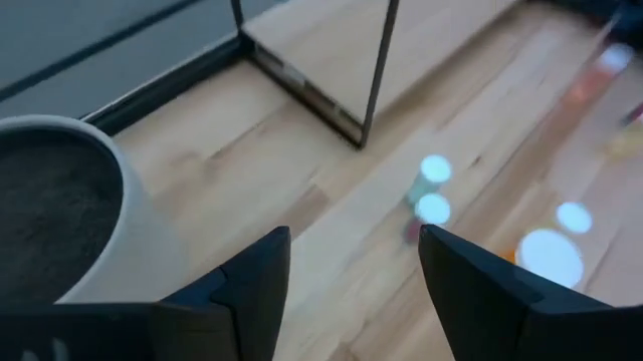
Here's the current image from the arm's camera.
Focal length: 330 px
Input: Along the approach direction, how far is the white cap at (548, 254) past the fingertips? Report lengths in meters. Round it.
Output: Approximately 0.12 m.
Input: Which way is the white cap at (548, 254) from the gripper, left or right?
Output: Should be right.
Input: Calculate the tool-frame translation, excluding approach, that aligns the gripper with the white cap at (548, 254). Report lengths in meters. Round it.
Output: You'd move 0.16 m to the right and 0.08 m down.
